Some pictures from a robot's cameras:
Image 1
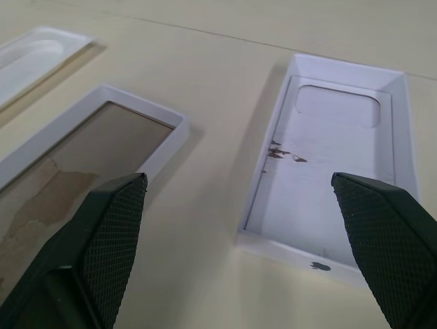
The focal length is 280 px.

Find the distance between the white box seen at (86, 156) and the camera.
From the viewpoint of this photo, the white box seen at (86, 156) is 206 millimeters away.

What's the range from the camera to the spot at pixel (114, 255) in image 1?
As far as I can tell, the spot at pixel (114, 255) in image 1 is 70 millimeters from the camera.

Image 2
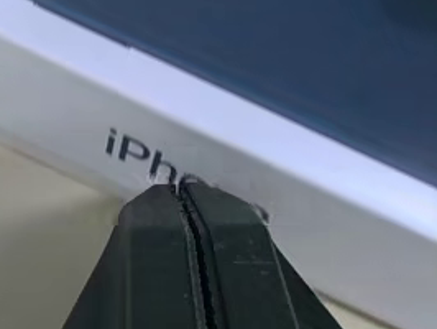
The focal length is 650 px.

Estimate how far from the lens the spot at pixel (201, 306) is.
From where the picture was taken, the spot at pixel (201, 306) is about 65 millimeters away.

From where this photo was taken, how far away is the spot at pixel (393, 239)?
As far as I can tell, the spot at pixel (393, 239) is 94 millimeters from the camera.

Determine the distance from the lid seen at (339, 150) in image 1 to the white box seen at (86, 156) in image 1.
The actual distance between the lid seen at (339, 150) in image 1 and the white box seen at (86, 156) in image 1 is close to 189 millimeters.

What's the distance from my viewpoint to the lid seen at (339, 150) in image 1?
The lid seen at (339, 150) in image 1 sits 207 millimeters from the camera.

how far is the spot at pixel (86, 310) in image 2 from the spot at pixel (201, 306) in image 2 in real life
Between the spot at pixel (201, 306) in image 2 and the spot at pixel (86, 310) in image 2, the distance is 12 millimeters.

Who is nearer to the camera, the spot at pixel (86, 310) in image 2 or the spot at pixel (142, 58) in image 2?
Comparing how far the spot at pixel (86, 310) in image 2 and the spot at pixel (142, 58) in image 2 are from the camera, the nearer is the spot at pixel (86, 310) in image 2.

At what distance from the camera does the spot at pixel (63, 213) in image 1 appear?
Seen from the camera, the spot at pixel (63, 213) in image 1 lies at a depth of 177 millimeters.

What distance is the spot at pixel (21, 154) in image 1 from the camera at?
As far as I can tell, the spot at pixel (21, 154) in image 1 is 200 millimeters from the camera.

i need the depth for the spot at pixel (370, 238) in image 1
The distance from the camera to the spot at pixel (370, 238) in image 1 is 78 millimeters.

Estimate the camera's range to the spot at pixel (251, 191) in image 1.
As far as I can tell, the spot at pixel (251, 191) in image 1 is 178 millimeters from the camera.

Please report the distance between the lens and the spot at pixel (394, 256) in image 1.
The depth at the spot at pixel (394, 256) in image 1 is 68 millimeters.

